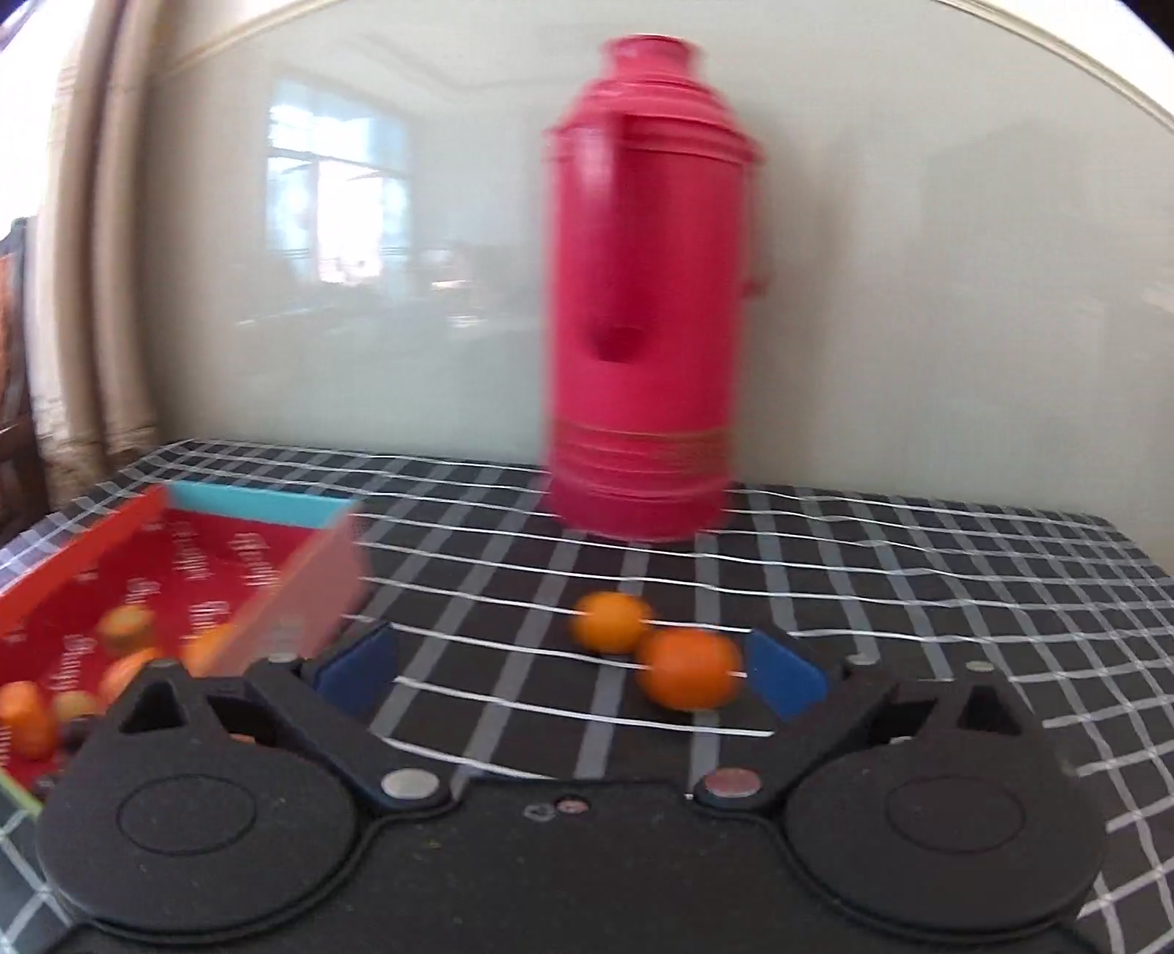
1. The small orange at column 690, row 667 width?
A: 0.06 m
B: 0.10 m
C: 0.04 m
C
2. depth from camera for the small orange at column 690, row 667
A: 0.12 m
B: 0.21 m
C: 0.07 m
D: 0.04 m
B
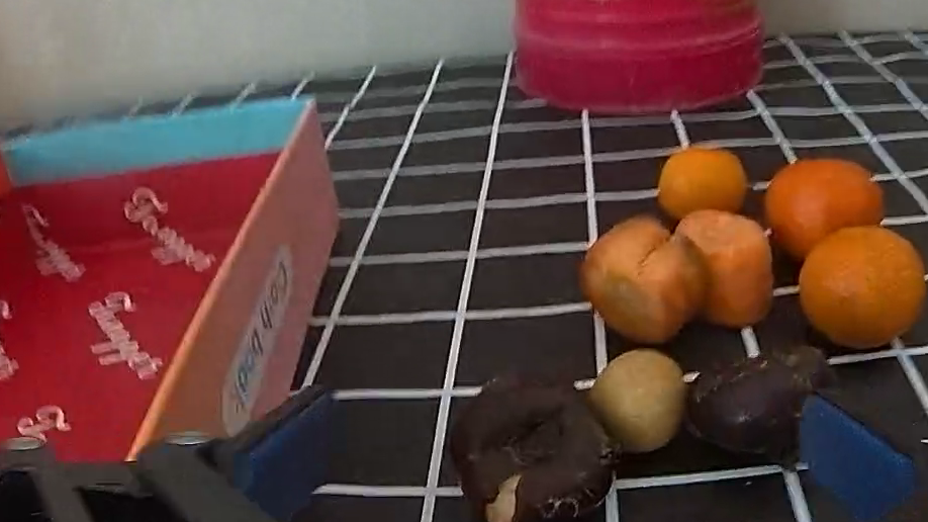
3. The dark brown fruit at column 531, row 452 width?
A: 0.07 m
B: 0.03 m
B
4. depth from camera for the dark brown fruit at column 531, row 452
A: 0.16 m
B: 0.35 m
A
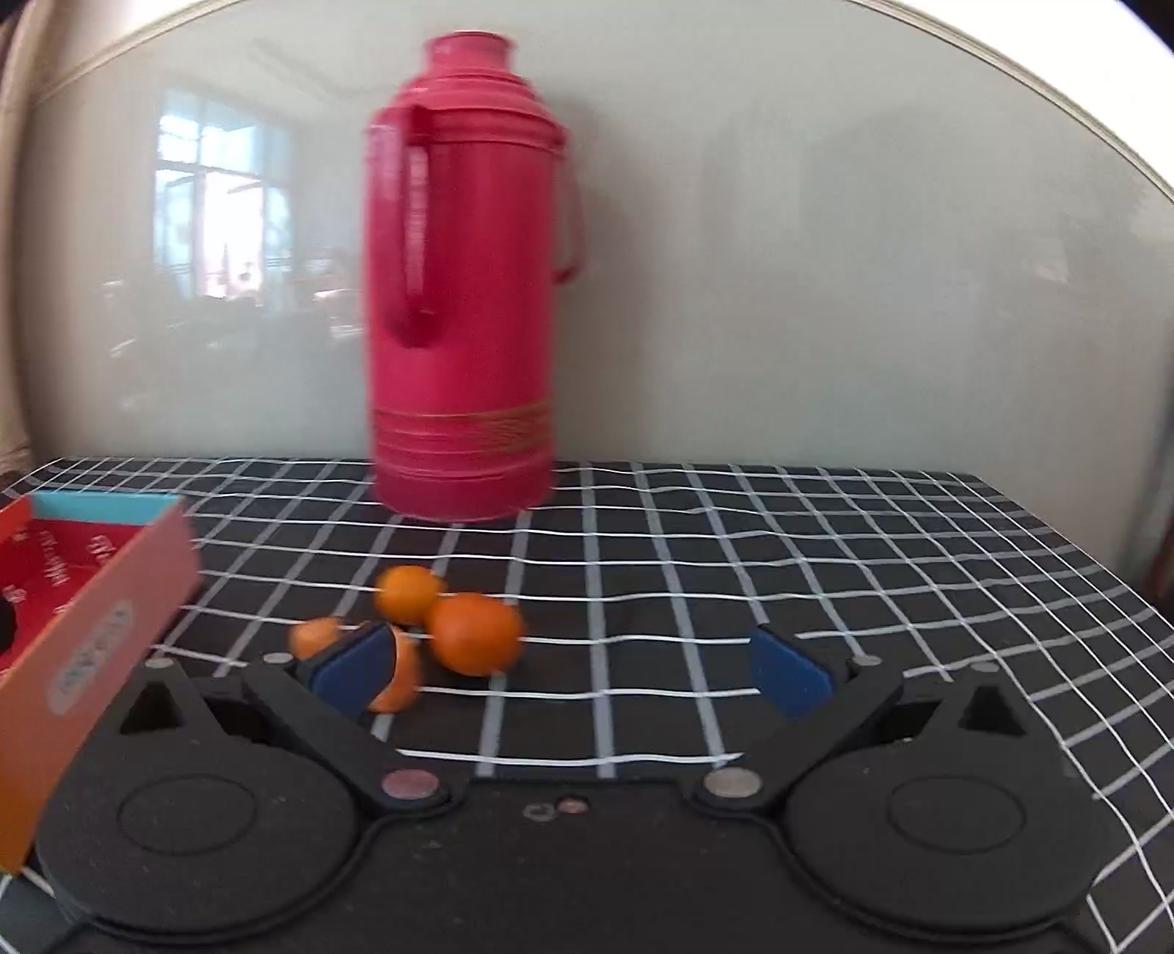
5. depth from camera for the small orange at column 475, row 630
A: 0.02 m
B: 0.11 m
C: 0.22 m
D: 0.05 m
C
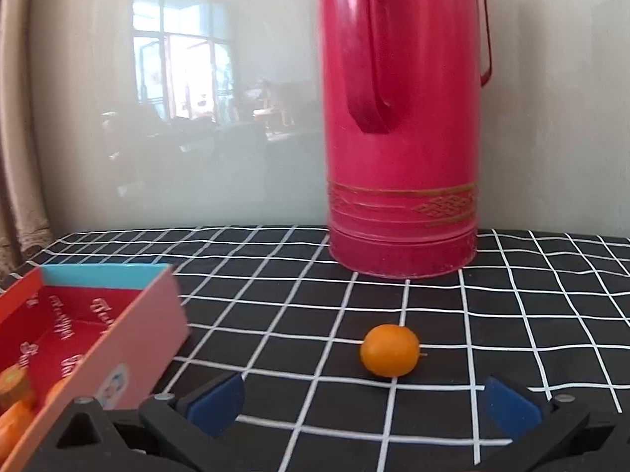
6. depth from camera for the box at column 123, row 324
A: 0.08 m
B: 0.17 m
B
